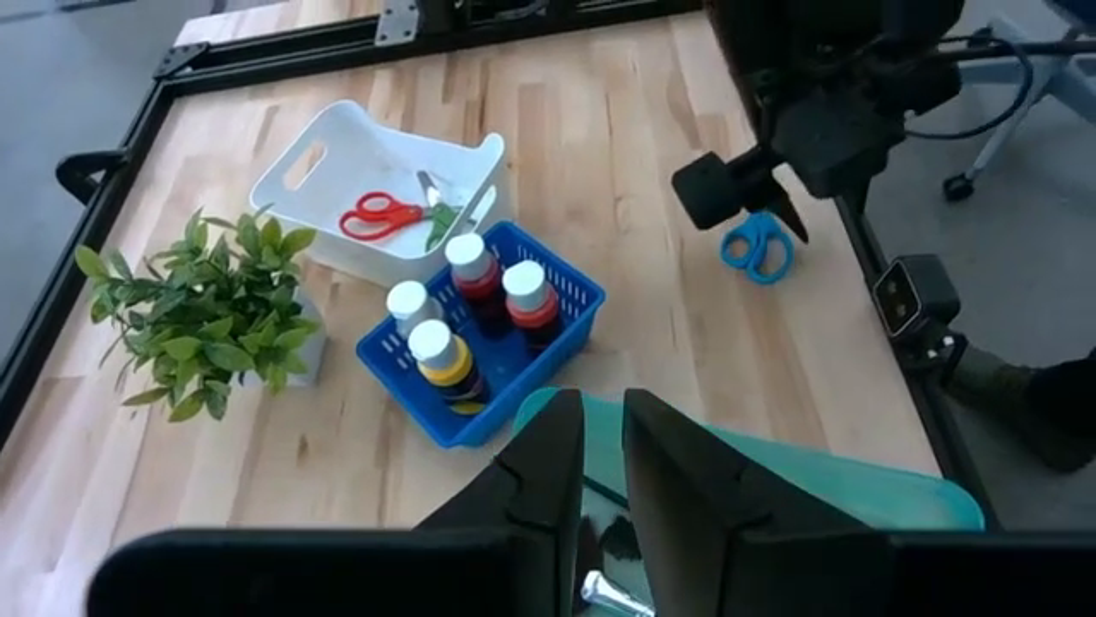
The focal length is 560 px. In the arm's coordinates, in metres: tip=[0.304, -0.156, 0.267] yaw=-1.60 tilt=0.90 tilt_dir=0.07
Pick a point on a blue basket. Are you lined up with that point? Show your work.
Blue basket: at (511, 245)
Spot straight below the gripper: (627, 574)
Error right in the picture ≈ -0.076 m
Error up in the picture ≈ 0.236 m
Picture right, in the arm's axes = (cos(yaw), sin(yaw)) = (cos(-1.60), sin(-1.60)) = (-0.029, -1.000)
Picture up, in the arm's axes = (-sin(yaw), cos(yaw)) = (1.000, -0.029)
Move = error right · picture right + error up · picture up = -0.076 · (-0.029, -1.000) + 0.236 · (1.000, -0.029) = (0.238, 0.069) m
Target = tip + move = (0.304, -0.156) + (0.238, 0.069) = (0.542, -0.087) m
Distance to move = √(0.238² + 0.069²) = 0.248 m
Lined up (within 0.02 m)? 0.248 ≥ 0.02, so no
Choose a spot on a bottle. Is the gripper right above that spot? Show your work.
Bottle: at (447, 367)
Spot straight below the gripper: (627, 574)
Error right in the picture ≈ -0.104 m
Error up in the picture ≈ 0.113 m
Picture right, in the arm's axes = (cos(yaw), sin(yaw)) = (cos(-1.60), sin(-1.60)) = (-0.029, -1.000)
Picture up, in the arm's axes = (-sin(yaw), cos(yaw)) = (1.000, -0.029)
Move = error right · picture right + error up · picture up = -0.104 · (-0.029, -1.000) + 0.113 · (1.000, -0.029) = (0.116, 0.101) m
Target = tip + move = (0.304, -0.156) + (0.116, 0.101) = (0.420, -0.055) m
Distance to move = √(0.116² + 0.101²) = 0.154 m
Lined up (within 0.02 m)? 0.154 ≥ 0.02, so no
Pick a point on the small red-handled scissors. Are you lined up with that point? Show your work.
Small red-handled scissors: at (382, 215)
Spot straight below the gripper: (627, 574)
Error right in the picture ≈ -0.204 m
Error up in the picture ≈ 0.303 m
Picture right, in the arm's axes = (cos(yaw), sin(yaw)) = (cos(-1.60), sin(-1.60)) = (-0.029, -1.000)
Picture up, in the arm's axes = (-sin(yaw), cos(yaw)) = (1.000, -0.029)
Move = error right · picture right + error up · picture up = -0.204 · (-0.029, -1.000) + 0.303 · (1.000, -0.029) = (0.309, 0.195) m
Target = tip + move = (0.304, -0.156) + (0.309, 0.195) = (0.613, 0.039) m
Distance to move = √(0.309² + 0.195²) = 0.365 m
Lined up (within 0.02 m)? 0.365 ≥ 0.02, so no
